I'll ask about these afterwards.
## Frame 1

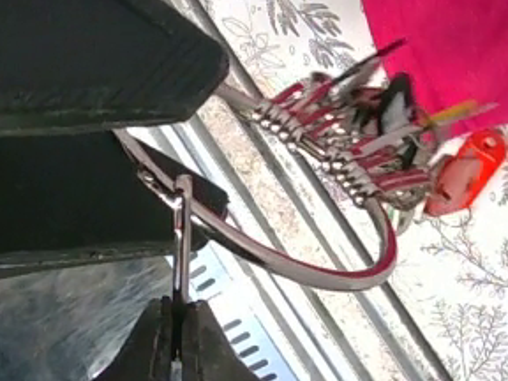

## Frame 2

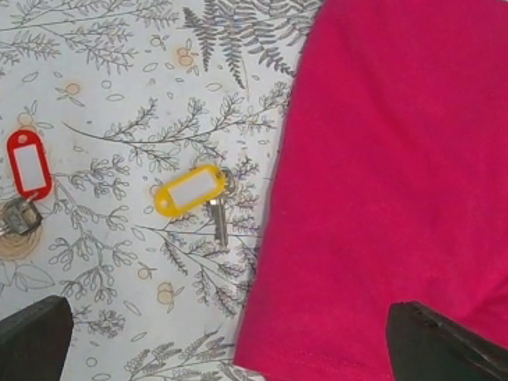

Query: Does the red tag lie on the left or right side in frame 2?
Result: left
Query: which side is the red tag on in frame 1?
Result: right
